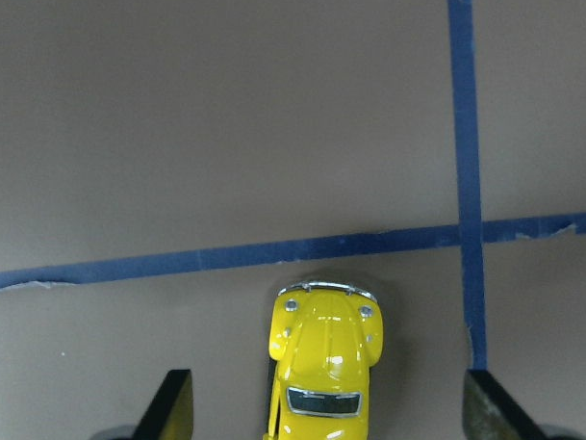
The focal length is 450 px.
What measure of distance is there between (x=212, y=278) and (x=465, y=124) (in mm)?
131

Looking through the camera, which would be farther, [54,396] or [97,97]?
[54,396]

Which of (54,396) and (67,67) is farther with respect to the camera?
(54,396)

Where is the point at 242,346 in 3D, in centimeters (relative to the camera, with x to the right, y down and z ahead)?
(-2.3, 5.9, 20.8)

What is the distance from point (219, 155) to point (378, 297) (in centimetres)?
9.6

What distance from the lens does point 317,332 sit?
180 millimetres

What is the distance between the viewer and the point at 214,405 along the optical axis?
213 millimetres

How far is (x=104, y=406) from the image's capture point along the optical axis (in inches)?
8.36

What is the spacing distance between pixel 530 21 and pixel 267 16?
4.34 inches

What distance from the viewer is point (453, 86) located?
0.623 feet

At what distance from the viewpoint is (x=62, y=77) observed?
0.188m

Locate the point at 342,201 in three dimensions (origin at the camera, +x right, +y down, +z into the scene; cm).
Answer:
(2.2, -0.8, 19.7)

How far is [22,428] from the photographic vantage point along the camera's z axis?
0.214 m

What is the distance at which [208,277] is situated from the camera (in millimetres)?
203

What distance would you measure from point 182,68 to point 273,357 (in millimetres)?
127

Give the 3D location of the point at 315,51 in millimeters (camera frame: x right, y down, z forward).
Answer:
(9, -71, 187)

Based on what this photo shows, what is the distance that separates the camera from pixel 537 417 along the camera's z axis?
0.216 metres

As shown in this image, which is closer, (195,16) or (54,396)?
(195,16)

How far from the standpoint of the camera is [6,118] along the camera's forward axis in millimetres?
190

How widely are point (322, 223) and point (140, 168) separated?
84 mm

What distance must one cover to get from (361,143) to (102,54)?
0.116 metres
